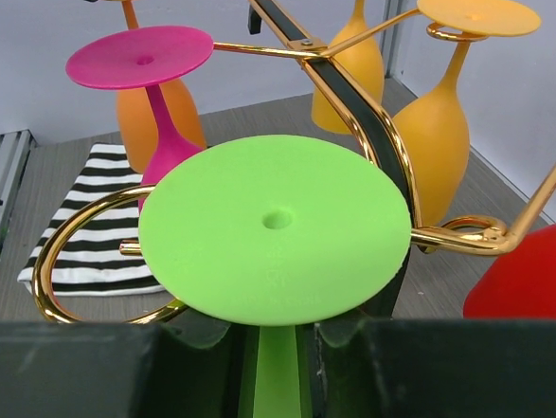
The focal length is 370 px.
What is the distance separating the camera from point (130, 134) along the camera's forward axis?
0.353 metres

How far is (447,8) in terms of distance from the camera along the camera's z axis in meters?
0.239

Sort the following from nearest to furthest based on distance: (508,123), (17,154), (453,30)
1. (453,30)
2. (508,123)
3. (17,154)

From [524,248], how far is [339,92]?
14.7 centimetres

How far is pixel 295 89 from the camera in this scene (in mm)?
777

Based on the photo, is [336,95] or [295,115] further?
[295,115]

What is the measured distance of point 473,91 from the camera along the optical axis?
0.584 m

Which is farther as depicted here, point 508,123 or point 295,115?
point 295,115

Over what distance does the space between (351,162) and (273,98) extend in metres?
0.690

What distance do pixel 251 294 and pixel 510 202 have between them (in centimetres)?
53.1

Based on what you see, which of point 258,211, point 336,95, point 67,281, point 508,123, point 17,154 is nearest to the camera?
point 258,211

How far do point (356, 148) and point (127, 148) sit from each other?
36.2 cm

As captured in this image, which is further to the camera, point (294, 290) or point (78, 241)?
point (78, 241)

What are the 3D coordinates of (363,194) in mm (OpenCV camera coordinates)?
(25, -4, 110)

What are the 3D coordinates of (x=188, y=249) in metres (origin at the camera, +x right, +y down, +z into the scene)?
(-0.023, 0.010, 0.095)

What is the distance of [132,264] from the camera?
17.74 inches

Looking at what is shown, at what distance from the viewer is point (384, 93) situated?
2.384 feet

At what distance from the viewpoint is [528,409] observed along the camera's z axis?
2.9 centimetres

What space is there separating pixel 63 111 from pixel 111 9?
210 mm

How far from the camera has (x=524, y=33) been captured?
0.213 meters

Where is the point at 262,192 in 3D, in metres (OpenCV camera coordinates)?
(-0.005, -0.005, 0.112)

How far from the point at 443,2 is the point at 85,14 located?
0.570 m

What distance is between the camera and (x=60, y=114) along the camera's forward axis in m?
0.692
